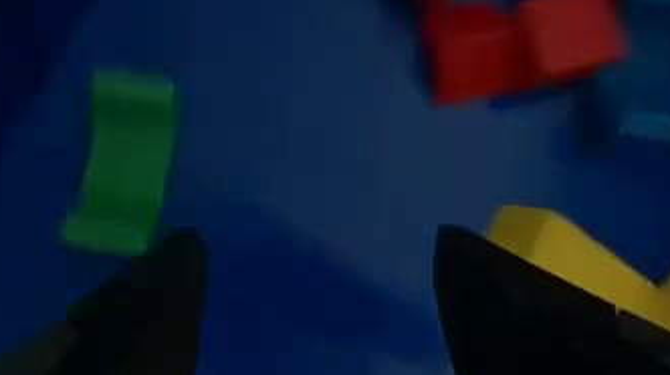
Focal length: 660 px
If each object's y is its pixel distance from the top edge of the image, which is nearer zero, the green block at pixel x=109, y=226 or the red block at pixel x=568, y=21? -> the red block
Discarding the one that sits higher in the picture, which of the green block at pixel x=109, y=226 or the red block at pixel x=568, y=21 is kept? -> the green block
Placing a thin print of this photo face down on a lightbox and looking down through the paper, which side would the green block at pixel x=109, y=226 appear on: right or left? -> right
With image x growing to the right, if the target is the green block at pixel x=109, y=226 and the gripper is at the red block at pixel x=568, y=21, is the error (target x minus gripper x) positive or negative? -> negative
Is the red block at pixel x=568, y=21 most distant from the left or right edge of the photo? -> left
